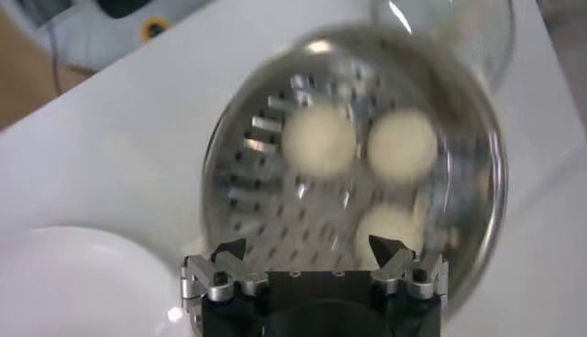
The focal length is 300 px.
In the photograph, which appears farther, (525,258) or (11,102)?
(11,102)

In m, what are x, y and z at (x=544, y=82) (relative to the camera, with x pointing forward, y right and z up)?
(0.568, 0.473, 0.174)

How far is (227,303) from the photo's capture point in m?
0.141

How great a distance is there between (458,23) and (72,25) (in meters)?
0.946

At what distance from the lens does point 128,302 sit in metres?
0.416

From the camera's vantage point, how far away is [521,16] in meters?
0.543

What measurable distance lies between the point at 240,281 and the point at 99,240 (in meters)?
0.328

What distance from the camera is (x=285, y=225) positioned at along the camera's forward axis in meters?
0.316

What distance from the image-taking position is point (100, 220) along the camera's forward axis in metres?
0.405

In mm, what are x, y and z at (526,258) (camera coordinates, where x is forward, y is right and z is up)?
(542, 417, -153)

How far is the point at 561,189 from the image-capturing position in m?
0.574

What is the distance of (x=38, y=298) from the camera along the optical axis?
0.388m

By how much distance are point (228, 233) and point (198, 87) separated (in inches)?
9.06

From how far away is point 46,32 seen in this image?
809 millimetres

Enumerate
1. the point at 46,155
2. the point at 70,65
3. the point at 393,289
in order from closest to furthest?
the point at 393,289 < the point at 46,155 < the point at 70,65

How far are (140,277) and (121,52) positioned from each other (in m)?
0.708

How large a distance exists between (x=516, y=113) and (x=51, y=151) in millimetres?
749

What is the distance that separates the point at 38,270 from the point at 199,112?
0.290m

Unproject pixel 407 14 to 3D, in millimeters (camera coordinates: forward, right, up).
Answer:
(489, 182, 261)

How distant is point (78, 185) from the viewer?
0.395 m

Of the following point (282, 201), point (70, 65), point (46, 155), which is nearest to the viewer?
point (282, 201)

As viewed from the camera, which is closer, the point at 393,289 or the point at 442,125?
the point at 393,289

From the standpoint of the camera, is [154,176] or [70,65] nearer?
[154,176]
